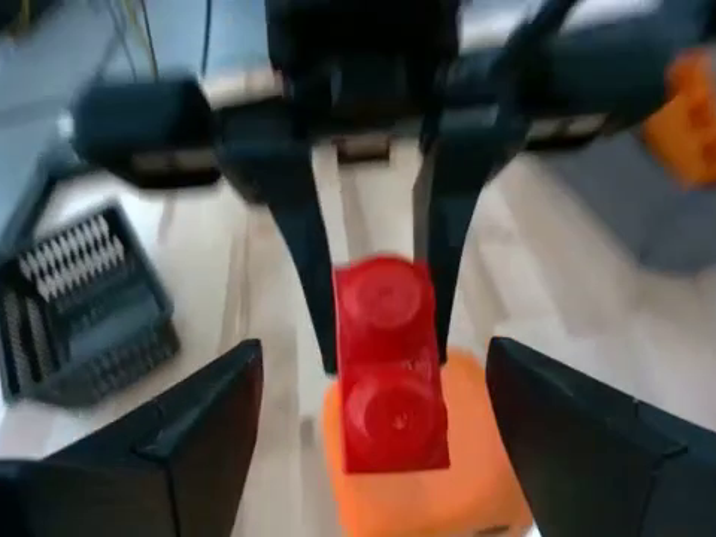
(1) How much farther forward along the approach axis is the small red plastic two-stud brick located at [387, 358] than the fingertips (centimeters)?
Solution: about 1.9 centimeters
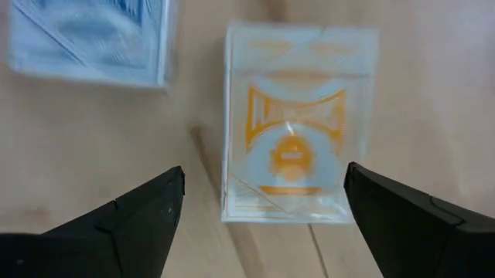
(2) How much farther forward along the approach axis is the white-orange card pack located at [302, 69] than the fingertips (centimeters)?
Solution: about 1.8 centimeters
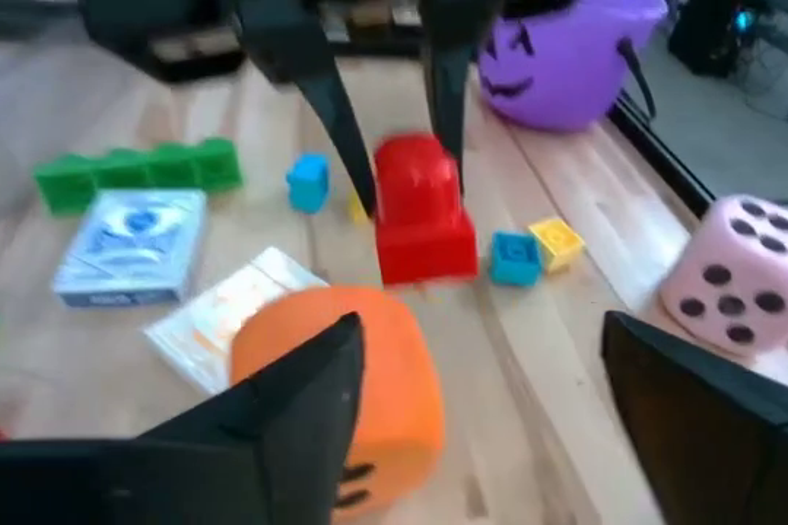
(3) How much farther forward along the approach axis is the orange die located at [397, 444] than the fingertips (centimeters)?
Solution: about 4.9 centimeters
